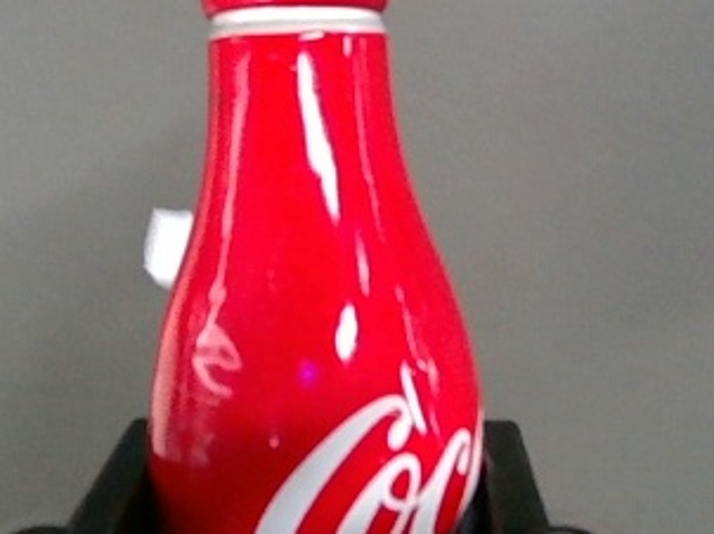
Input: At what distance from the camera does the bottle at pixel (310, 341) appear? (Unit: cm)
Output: 12.4 cm
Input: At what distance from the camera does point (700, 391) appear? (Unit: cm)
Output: 44.5 cm
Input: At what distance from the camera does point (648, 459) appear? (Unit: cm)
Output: 45.3 cm
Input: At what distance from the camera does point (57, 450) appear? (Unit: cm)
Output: 40.7 cm
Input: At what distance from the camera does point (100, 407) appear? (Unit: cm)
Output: 40.3 cm
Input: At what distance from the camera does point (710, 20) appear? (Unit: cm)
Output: 38.6 cm
